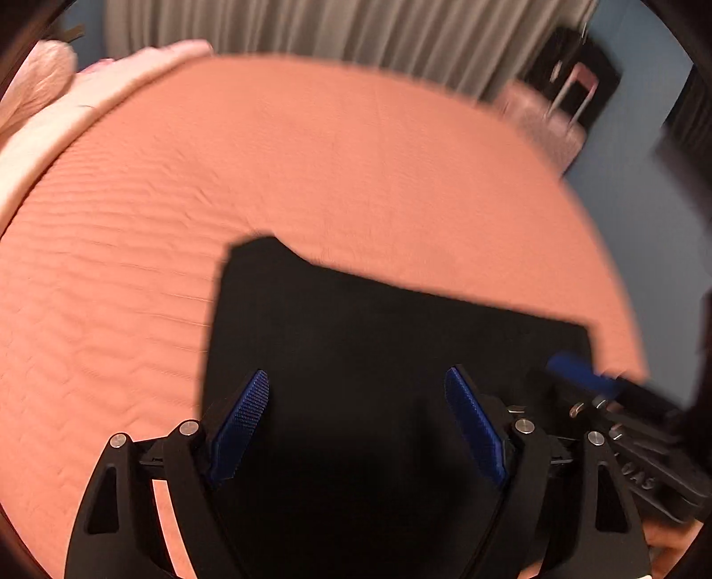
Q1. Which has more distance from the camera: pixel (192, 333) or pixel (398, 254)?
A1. pixel (398, 254)

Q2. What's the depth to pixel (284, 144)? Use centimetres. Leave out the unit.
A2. 36

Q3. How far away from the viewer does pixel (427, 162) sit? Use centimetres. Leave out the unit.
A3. 42

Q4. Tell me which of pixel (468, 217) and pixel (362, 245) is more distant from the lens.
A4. pixel (468, 217)

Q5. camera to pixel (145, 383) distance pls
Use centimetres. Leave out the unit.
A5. 17

